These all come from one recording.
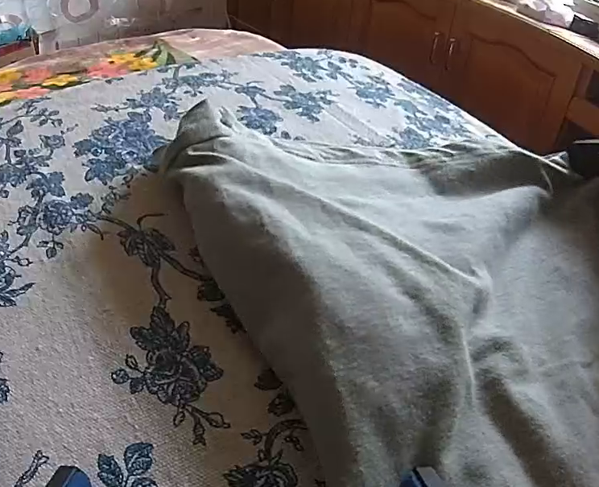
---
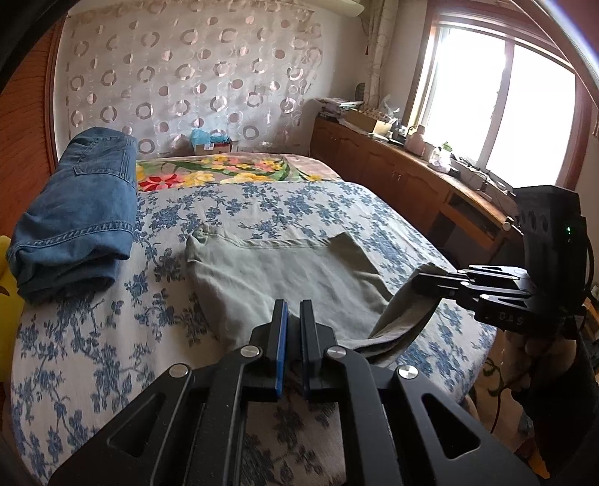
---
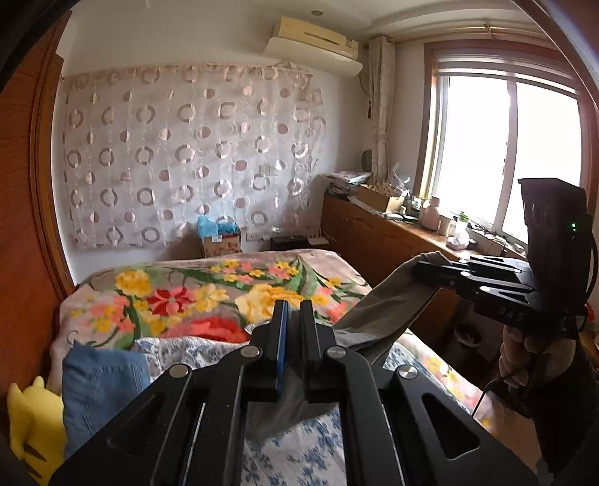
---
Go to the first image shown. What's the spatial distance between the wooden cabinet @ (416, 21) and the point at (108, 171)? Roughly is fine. 1.35 m.
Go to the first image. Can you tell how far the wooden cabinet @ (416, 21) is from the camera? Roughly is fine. 1.33 m.
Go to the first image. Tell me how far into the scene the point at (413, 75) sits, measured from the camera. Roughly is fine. 1.41 m.
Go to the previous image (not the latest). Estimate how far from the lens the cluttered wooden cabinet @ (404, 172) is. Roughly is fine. 1.33 m.
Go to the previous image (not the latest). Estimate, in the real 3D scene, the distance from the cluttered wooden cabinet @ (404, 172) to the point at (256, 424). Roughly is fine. 1.55 m.
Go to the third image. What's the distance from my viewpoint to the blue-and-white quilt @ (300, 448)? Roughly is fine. 0.24 m.
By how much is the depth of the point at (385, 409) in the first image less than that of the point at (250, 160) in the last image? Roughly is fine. 1.58 m.
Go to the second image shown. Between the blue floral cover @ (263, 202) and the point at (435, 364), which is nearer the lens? The point at (435, 364).
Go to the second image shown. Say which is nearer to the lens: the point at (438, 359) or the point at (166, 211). The point at (438, 359).
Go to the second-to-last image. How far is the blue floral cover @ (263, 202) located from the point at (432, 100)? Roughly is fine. 1.94 m.
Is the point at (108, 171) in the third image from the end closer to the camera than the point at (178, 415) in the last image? No.
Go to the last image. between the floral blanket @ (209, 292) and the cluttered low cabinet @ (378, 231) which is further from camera The cluttered low cabinet.
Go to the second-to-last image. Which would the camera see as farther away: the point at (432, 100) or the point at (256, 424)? The point at (432, 100).
